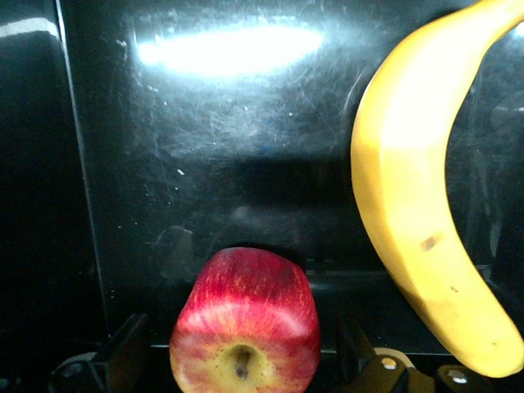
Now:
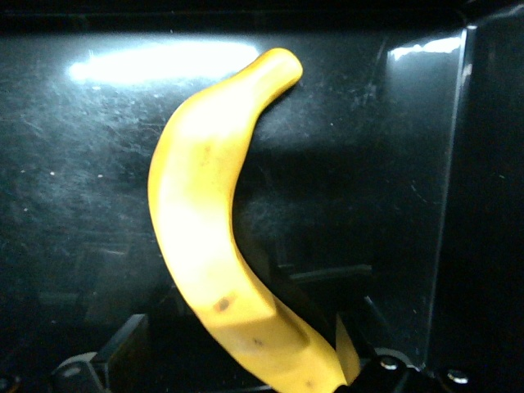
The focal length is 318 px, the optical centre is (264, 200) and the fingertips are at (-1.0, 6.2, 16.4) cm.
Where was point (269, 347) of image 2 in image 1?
[464, 298]
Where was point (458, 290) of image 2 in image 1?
out of view
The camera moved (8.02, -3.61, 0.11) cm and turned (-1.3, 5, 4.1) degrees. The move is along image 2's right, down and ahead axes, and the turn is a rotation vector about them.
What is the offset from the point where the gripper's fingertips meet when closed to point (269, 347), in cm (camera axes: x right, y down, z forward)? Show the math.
Match in image 1: (464, 298)
Lens distortion: small
Without the rotation = (464, 298) rotated by (1.3, -5, -4.1) degrees = (432, 273)
Disparity in x = 432 - 269 = 163 px
Pixels from centre = 432 - 264 = 168 px
Depth = (focal length * move right - pixels from centre * move ahead) / disparity = (318 * 8.02 - 168 * 0.11) / 163 = (2550.36 - 18.48) / 163 = 2531.88 / 163 = 15.5 cm
Right of the camera = (x - centre x) * depth / focal length = (269 - 264) * 15.5 / 318 = 0.2 cm
Down from the camera = (y - centre y) * depth / focal length = (347 - 200) * 15.5 / 318 = 7.2 cm
Offset = (right, down, depth) - fingertips = (0.2, 7.2, 15.5) - (-1.0, 6.2, 16.4) = (1.2, 1.0, -0.9) cm
Would the fingertips close on that exact spot? yes
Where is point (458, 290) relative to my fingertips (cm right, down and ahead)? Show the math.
Match in image 1: out of view, so can't triangulate
Depth ≈ 18.0 cm
Right of the camera ≈ 11.1 cm
Down from the camera ≈ 5.2 cm
Offset = (right, down, depth) - fingertips = (11.1, 5.2, 18.0) - (-1.0, 6.2, 16.4) = (12.1, -1.0, 1.6) cm
Would the fingertips close on that exact spot? no
